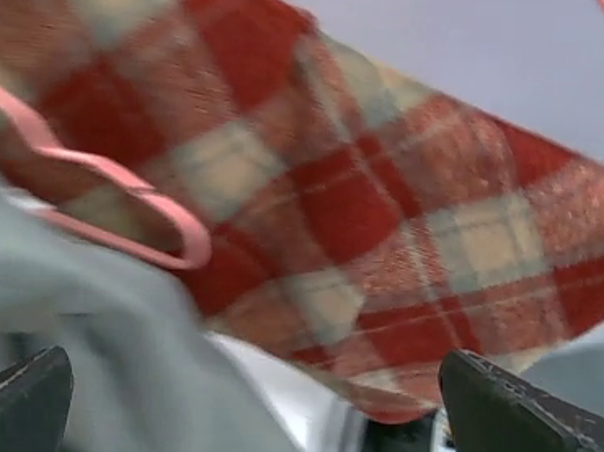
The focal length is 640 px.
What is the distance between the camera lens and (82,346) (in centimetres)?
22.9

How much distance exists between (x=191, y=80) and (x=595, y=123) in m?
0.60

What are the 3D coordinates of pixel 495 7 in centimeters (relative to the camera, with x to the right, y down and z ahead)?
(19.1, -21.6, 66.3)

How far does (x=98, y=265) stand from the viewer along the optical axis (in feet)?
0.78

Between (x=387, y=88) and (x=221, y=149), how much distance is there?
0.07 metres

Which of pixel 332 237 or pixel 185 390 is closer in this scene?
pixel 185 390

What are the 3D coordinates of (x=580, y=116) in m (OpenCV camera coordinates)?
(0.305, -0.119, 0.726)

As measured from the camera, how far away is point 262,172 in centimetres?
28.2

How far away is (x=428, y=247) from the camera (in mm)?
290

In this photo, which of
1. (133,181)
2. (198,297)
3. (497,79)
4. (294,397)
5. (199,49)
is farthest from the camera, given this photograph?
(497,79)

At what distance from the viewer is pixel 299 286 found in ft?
1.04

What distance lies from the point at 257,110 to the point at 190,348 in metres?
0.10

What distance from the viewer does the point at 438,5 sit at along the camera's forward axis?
672 millimetres

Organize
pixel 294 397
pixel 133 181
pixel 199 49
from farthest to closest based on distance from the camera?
pixel 294 397 → pixel 133 181 → pixel 199 49

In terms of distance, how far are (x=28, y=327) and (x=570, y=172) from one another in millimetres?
217

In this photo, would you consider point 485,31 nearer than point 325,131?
No

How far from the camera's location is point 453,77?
722 millimetres

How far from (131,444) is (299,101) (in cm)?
15.5

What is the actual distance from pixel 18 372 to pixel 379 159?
0.18 metres

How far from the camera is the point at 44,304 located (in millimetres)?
220

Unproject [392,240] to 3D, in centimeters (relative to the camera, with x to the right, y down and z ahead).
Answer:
(4.0, 0.7, 29.0)

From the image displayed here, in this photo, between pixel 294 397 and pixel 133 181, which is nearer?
pixel 133 181

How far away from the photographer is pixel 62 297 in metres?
0.22
